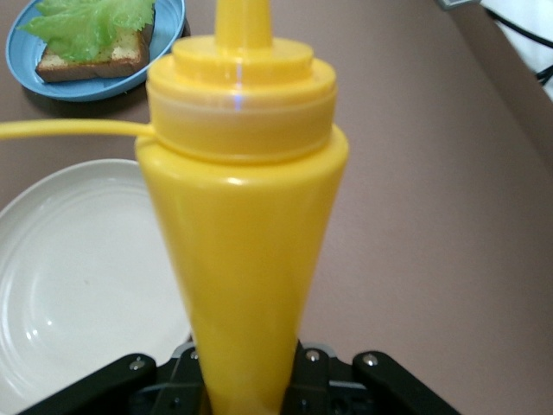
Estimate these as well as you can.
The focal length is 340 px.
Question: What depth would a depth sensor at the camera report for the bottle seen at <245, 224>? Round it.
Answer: 0.07 m

